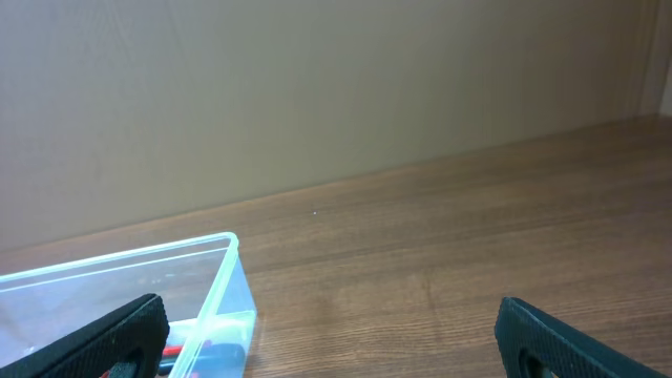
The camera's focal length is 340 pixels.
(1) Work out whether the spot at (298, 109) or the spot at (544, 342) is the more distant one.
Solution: The spot at (298, 109) sits farther back.
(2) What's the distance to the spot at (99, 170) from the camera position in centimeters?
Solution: Approximately 62.9 cm.
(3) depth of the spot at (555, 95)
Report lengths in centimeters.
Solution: 57.7 cm, roughly.
